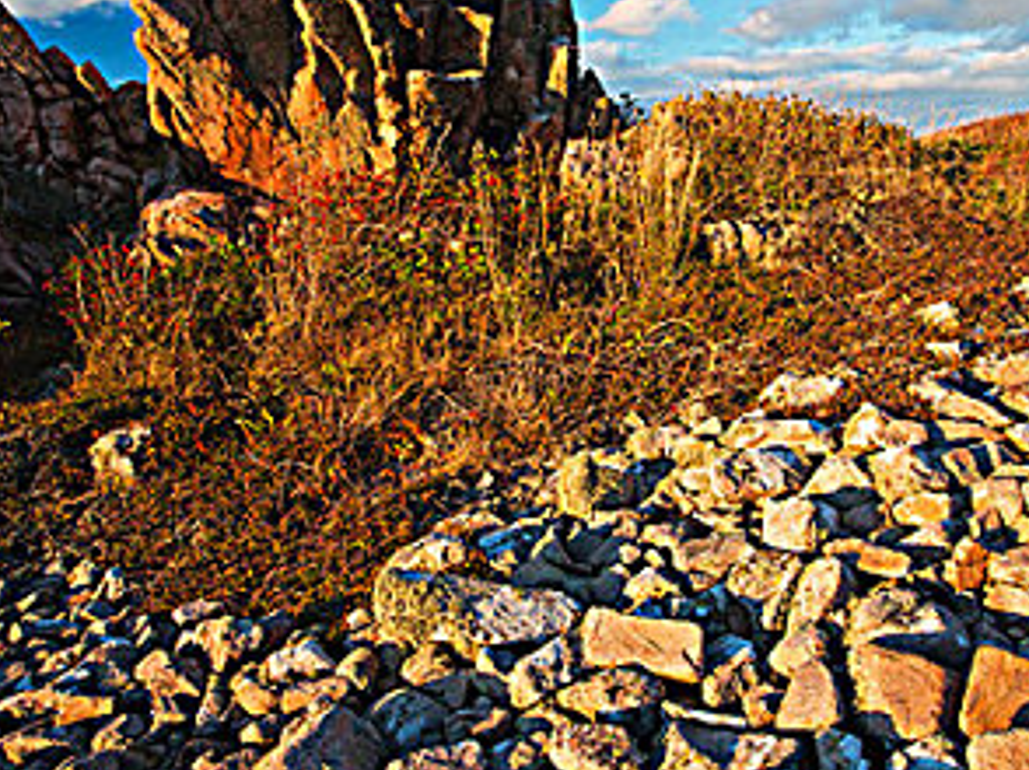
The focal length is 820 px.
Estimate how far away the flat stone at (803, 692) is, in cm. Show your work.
Opposite edges: (811, 661), (811, 732)
Real size ≈ 24.4 cm
Apparent size = 732 - 661 = 71 px
Depth = focal length · real size / apparent size = 820 · 24.4 / 71 = 281.8 cm
